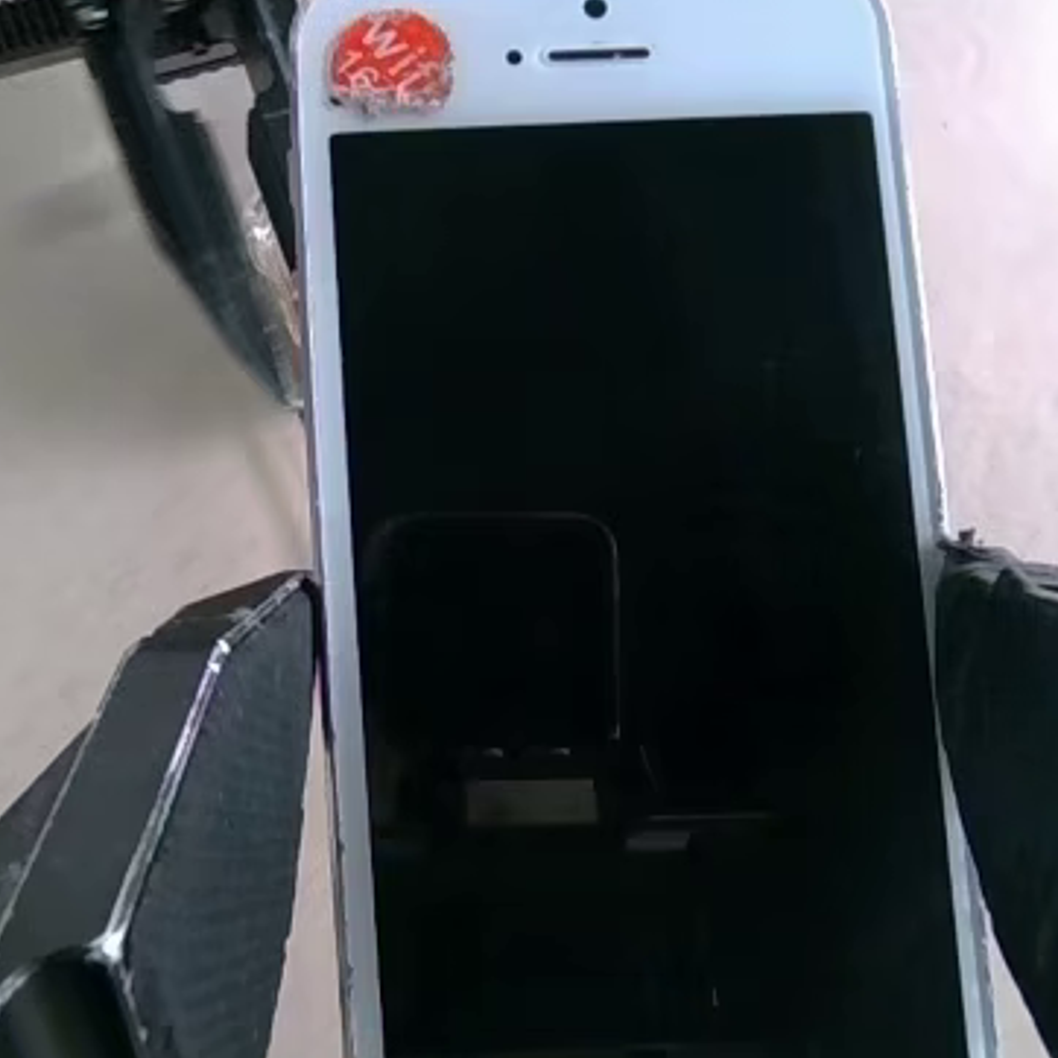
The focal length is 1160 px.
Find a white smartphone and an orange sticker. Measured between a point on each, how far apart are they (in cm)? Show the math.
White smartphone: at (632, 603), depth ≈ 9.9 cm
Orange sticker: at (384, 59), depth ≈ 11.0 cm
Difference across the image ≈ 5.6 cm
Depth difference = 11.0 - 9.9 = 1.1 cm
Distance = √(difference across the image² + depth difference²) = √(5.6² + 1.1²) = 5.7 cm
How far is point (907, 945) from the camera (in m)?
0.094
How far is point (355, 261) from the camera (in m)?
0.107
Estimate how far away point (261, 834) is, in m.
0.082
